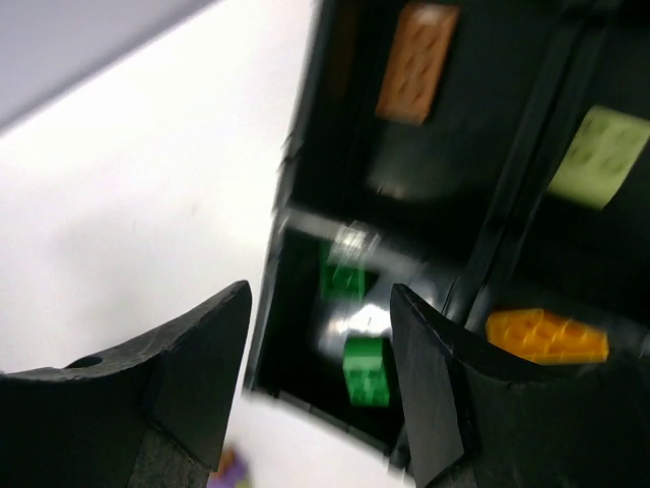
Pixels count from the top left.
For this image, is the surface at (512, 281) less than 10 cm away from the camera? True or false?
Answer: False.
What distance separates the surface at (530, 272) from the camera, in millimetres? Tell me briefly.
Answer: Measured from the camera, the surface at (530, 272) is 239 mm away.
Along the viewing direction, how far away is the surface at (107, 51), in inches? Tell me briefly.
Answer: The camera is separated from the surface at (107, 51) by 12.7 in.
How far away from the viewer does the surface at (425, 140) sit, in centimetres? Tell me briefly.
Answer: The surface at (425, 140) appears at a camera distance of 26.1 cm.
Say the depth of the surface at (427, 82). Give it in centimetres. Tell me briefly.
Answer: Looking through the camera, the surface at (427, 82) is about 24.2 cm away.
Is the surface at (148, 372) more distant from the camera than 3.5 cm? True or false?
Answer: True.
